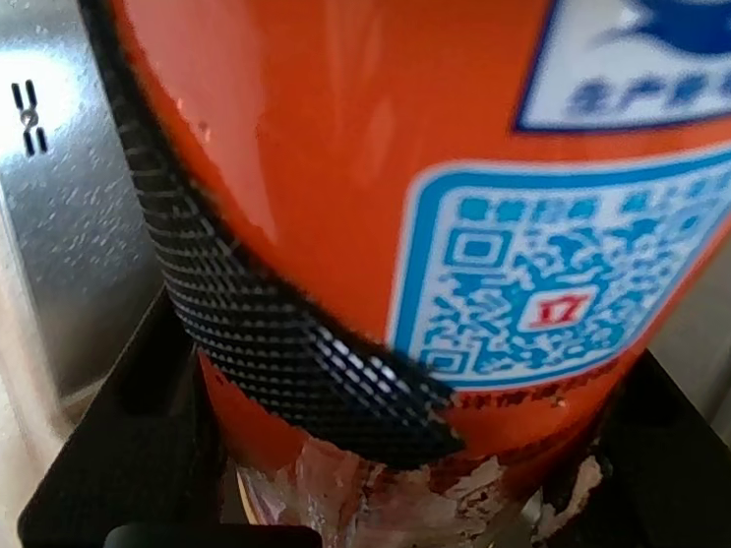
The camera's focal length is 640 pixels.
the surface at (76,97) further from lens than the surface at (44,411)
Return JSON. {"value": false}
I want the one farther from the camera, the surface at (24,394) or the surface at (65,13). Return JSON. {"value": "surface at (24,394)"}
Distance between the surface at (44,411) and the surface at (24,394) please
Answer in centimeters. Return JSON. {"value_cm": 3.7}
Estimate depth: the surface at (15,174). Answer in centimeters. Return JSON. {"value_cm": 39.7}
